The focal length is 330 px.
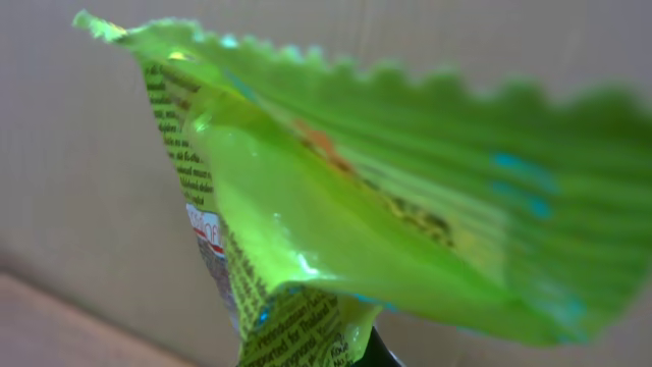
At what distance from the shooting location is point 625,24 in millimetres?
141

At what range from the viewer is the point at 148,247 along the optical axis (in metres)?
0.27

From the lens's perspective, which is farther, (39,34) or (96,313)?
(96,313)

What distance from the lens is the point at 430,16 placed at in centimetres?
16.6

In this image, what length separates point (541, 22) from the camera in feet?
0.49

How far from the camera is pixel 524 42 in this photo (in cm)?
15.4

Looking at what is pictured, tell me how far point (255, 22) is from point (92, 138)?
17.1 centimetres

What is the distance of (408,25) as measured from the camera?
0.17 metres

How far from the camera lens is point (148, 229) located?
26.2cm

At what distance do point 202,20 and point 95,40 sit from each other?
0.317 ft

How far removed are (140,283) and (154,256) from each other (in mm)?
33

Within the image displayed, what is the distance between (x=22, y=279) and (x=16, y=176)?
0.355 ft

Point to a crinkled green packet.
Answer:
(356, 204)

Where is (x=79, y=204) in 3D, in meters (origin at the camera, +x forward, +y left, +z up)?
(0.285, 0.212, -0.019)

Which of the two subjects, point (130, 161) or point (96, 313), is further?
point (96, 313)

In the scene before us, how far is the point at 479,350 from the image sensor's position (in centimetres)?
19.9

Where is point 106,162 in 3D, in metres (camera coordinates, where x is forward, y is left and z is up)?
(0.265, 0.175, 0.016)

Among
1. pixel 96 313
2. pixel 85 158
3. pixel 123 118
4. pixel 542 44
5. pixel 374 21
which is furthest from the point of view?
pixel 96 313
